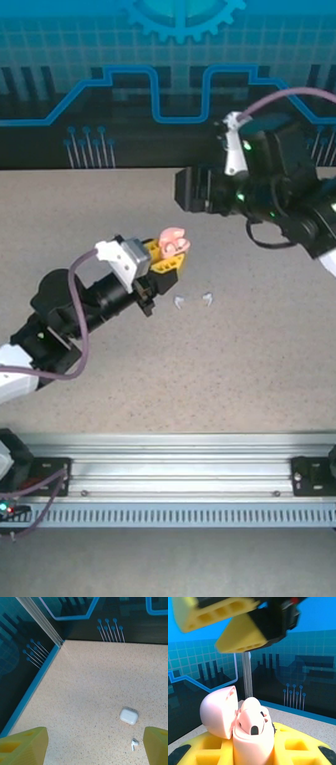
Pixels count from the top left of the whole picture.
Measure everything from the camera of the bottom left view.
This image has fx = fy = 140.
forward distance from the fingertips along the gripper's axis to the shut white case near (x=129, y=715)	29.7 centimeters.
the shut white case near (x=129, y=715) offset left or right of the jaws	Right 11.9 centimeters.
